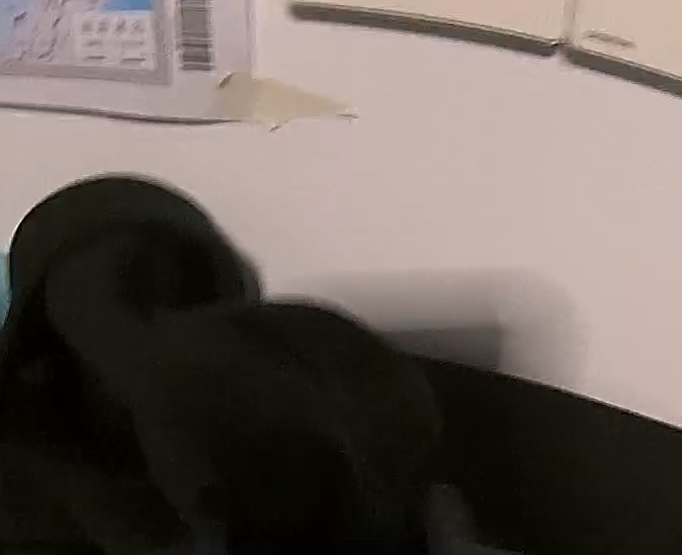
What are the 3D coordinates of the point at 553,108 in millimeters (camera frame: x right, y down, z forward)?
(58, -48, 157)

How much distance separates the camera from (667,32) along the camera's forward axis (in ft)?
0.432

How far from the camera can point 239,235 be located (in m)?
0.224

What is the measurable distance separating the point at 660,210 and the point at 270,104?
0.123 metres

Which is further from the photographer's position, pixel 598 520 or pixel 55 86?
pixel 55 86

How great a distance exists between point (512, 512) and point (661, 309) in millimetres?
82

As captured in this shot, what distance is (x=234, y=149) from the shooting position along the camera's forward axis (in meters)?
0.205

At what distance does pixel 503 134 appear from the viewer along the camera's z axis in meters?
0.167

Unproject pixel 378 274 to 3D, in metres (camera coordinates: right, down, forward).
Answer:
(0.013, -0.001, 0.211)

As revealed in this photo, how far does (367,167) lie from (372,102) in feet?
0.073

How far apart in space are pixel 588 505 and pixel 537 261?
0.267ft

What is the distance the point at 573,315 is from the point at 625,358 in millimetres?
25

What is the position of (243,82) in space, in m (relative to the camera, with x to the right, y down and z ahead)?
(-0.031, -0.063, 0.188)

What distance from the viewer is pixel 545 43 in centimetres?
14.8

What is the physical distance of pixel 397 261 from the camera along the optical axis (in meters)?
0.205

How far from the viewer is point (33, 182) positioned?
0.250 m

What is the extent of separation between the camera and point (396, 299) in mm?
214

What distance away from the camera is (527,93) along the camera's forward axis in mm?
158

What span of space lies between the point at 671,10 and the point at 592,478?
14.5cm
